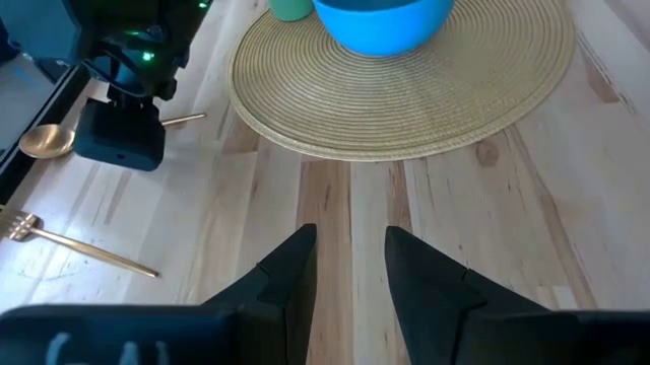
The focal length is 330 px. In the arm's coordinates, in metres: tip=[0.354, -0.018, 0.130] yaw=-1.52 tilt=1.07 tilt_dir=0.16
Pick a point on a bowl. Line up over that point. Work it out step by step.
Bowl: pixel (378, 26)
Going straight down, the gripper lands at: (383, 344)
Error right in the picture ≈ 0.029 m
Error up in the picture ≈ 0.247 m
Picture right, in the arm's axes = (cos(yaw), sin(yaw)) = (cos(-1.52), sin(-1.52)) = (0.051, -0.999)
Picture up, in the arm's axes = (-sin(yaw), cos(yaw)) = (0.999, 0.051)
Move = error right × picture right + error up × picture up = 0.029 × (0.051, -0.999) + 0.247 × (0.999, 0.051) = (0.248, -0.016) m
Goal = tip + move = (0.354, -0.018) + (0.248, -0.016) = (0.602, -0.034) m
Distance to move = √(0.248² + (-0.016)²) = 0.249 m
Lined up already (within 0.02 m)? 0.249 ≥ 0.02, so no
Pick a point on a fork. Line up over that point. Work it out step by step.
Fork: pixel (18, 222)
Going straight down, the gripper lands at: (383, 344)
Error right in the picture ≈ -0.345 m
Error up in the picture ≈ 0.128 m
Picture right, in the arm's axes = (cos(yaw), sin(yaw)) = (cos(-1.52), sin(-1.52)) = (0.051, -0.999)
Picture up, in the arm's axes = (-sin(yaw), cos(yaw)) = (0.999, 0.051)
Move = error right × picture right + error up × picture up = -0.345 × (0.051, -0.999) + 0.128 × (0.999, 0.051) = (0.110, 0.351) m
Goal = tip + move = (0.354, -0.018) + (0.110, 0.351) = (0.464, 0.333) m
Distance to move = √(0.110² + 0.351²) = 0.368 m
Lined up already (within 0.02 m)? 0.368 ≥ 0.02, so no
